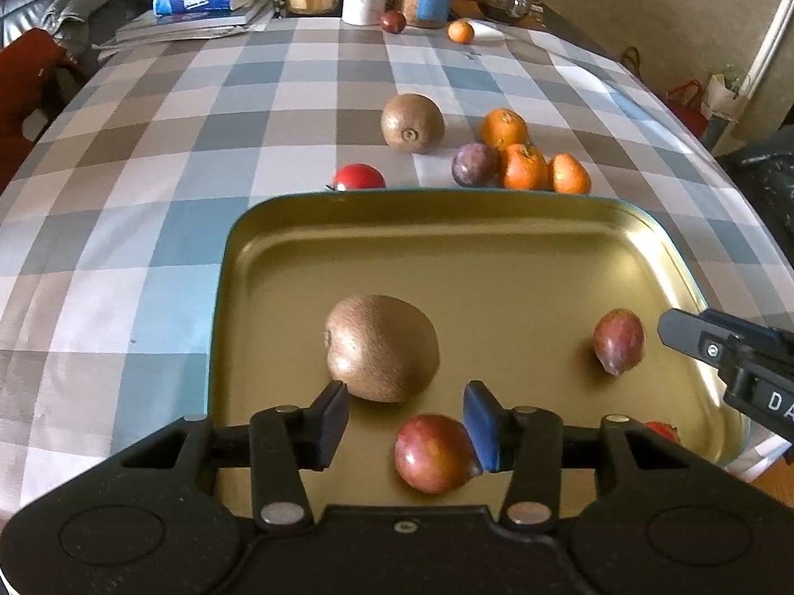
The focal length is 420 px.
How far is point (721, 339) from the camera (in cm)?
13.7
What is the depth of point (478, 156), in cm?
29.5
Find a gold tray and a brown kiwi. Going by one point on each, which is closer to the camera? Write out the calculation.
Gold tray: pixel (514, 277), depth ~ 26.5 cm
Brown kiwi: pixel (380, 341), depth ~ 17.8 cm
Compare the depths: 17.8 < 26.5
Closer to the camera: brown kiwi
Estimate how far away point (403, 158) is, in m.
0.328
